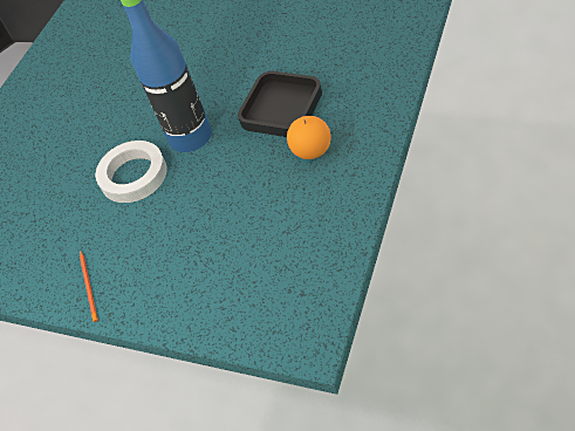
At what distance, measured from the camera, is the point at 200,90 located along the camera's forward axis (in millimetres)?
1378

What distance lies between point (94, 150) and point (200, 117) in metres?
0.213

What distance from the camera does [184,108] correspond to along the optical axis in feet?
4.000

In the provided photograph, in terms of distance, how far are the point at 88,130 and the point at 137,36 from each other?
0.302 metres

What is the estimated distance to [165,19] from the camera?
1.528 m

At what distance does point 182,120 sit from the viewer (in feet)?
4.046

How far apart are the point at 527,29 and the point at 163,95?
1.859 meters

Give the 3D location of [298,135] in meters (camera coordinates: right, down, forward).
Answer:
(0.016, -0.123, 1.184)

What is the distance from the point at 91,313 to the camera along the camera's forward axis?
3.683 feet

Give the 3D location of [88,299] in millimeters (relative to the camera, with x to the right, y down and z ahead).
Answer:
(-292, 123, 1141)

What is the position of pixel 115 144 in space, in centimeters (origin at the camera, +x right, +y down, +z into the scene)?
(-29.7, -12.2, 133.6)

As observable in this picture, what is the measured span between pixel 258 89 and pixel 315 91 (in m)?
0.109

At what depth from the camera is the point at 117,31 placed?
5.039ft

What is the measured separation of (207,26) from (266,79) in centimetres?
22.4

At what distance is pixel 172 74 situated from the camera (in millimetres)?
1166

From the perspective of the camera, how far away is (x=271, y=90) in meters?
1.337

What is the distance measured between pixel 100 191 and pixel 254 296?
356mm

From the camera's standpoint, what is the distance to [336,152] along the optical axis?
122.4 centimetres
